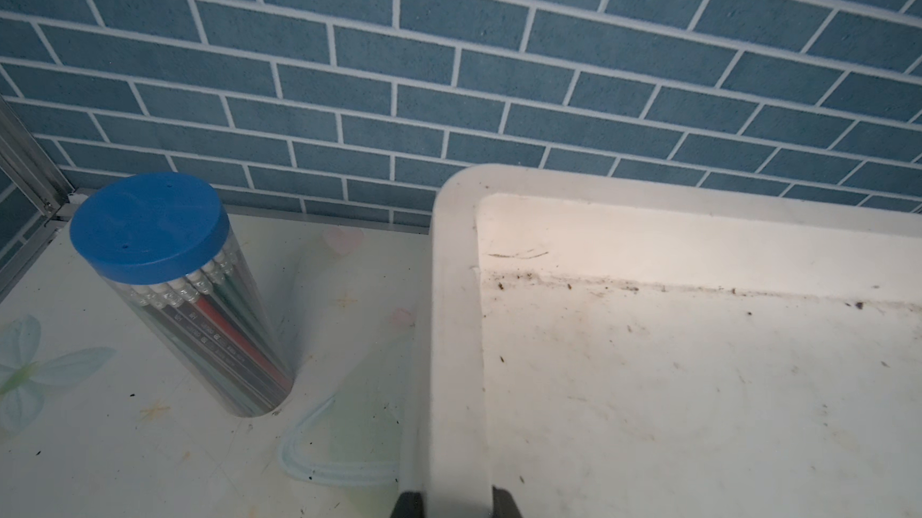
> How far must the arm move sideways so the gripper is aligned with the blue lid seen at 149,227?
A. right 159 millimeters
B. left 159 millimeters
B.
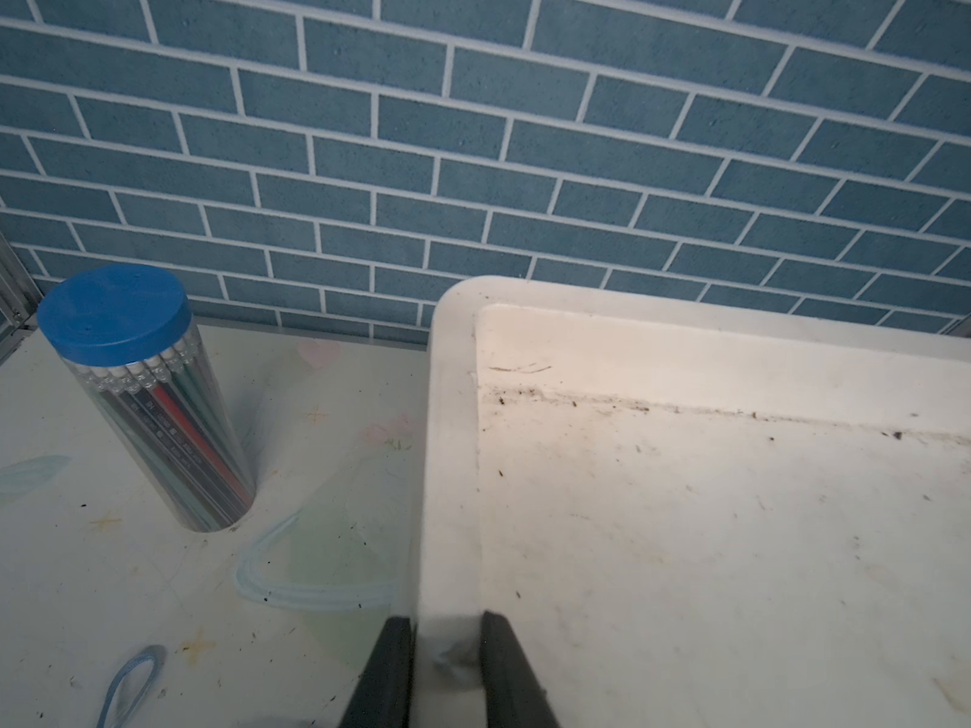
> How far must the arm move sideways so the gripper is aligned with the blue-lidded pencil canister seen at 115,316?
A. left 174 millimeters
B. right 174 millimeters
A.
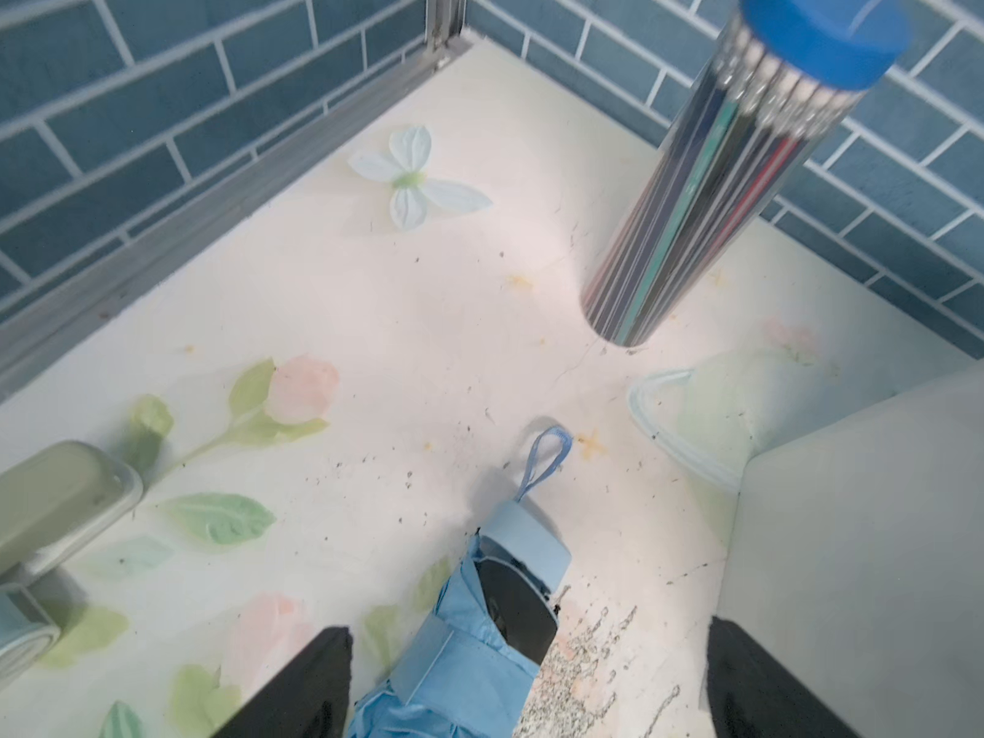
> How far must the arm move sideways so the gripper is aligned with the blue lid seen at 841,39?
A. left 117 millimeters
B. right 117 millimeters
B.
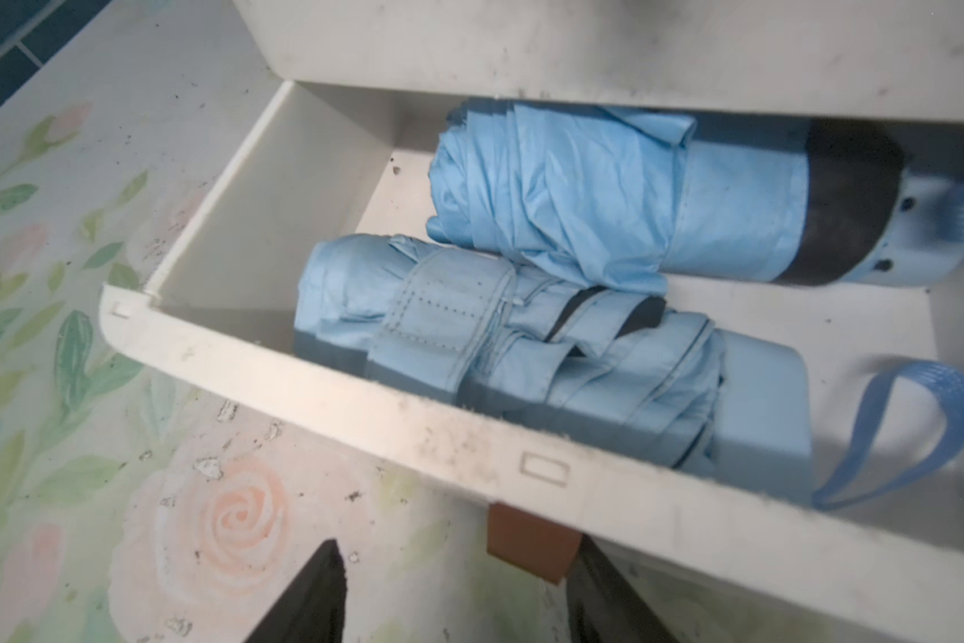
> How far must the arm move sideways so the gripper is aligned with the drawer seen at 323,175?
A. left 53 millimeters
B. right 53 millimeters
A.
